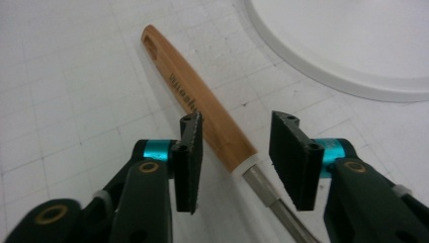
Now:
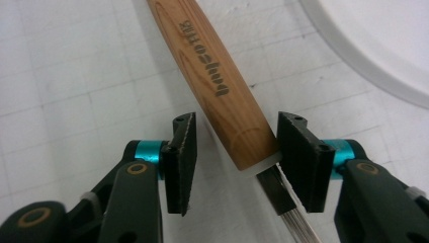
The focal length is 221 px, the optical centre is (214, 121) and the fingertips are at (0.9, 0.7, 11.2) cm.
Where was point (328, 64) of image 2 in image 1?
[297, 81]
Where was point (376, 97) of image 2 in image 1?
[341, 99]
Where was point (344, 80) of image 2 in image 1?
[312, 90]
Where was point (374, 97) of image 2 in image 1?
[339, 99]
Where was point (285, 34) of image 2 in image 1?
[261, 66]
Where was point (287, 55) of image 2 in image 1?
[266, 79]
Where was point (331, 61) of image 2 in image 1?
[299, 78]
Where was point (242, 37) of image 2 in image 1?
[230, 72]
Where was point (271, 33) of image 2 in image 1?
[251, 67]
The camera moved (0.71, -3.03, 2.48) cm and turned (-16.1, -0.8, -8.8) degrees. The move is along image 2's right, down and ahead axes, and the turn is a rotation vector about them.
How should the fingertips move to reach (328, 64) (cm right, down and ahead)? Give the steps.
Same point in image 1: (297, 81)
Lens distortion: small
With the camera's turn undone = (297, 81) rotated by (16.1, 0.8, 8.8) degrees = (319, 27)
Disparity in y = 27 - 64 = -37 px
Pixels from centre = 27 - 121 = -94 px
Depth = (focal length × move down - pixels from centre × move ahead) / disparity = (221 × (-3.03) - (-94) × 2.48) / (-37) = (-669.63 - (-233.12)) / (-37) = -436.51 / (-37) = 11.8 cm
Right of the camera = (x - centre x) × depth / focal length = (328 - 214) × 11.8 / 221 = 6.1 cm
Down from the camera = (y - centre y) × depth / focal length = (64 - 121) × 11.8 / 221 = -3.0 cm
Offset = (right, down, depth) - fingertips = (6.1, -3.0, 11.8) - (0.9, 0.7, 11.2) = (5.2, -3.7, 0.6) cm
Between the fingers? no
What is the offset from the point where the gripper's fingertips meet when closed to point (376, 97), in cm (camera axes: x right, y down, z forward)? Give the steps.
Same point in image 1: (341, 99)
Lens distortion: small
With the camera's turn undone = (341, 99) rotated by (16.1, 0.8, 8.8) degrees = (360, 55)
Disparity in y = 55 - 97 = -42 px
Pixels from centre = 55 - 121 = -66 px
Depth = (focal length × move down - pixels from centre × move ahead) / disparity = (221 × (-3.03) - (-66) × 2.48) / (-42) = (-669.63 - (-163.68)) / (-42) = -505.95 / (-42) = 12.0 cm
Right of the camera = (x - centre x) × depth / focal length = (376 - 214) × 12.0 / 221 = 8.8 cm
Down from the camera = (y - centre y) × depth / focal length = (97 - 121) × 12.0 / 221 = -1.3 cm
Offset = (right, down, depth) - fingertips = (8.8, -1.3, 12.0) - (0.9, 0.7, 11.2) = (7.9, -2.0, 0.8) cm
Between the fingers? no
